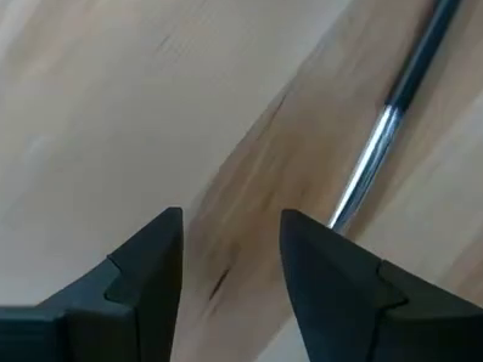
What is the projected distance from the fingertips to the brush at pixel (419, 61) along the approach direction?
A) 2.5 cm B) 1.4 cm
B
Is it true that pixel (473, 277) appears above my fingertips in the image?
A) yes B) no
B
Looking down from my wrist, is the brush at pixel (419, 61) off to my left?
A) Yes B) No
B
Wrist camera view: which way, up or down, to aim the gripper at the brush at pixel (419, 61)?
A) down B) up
B
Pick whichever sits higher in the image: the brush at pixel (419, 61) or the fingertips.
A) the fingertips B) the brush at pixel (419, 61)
B
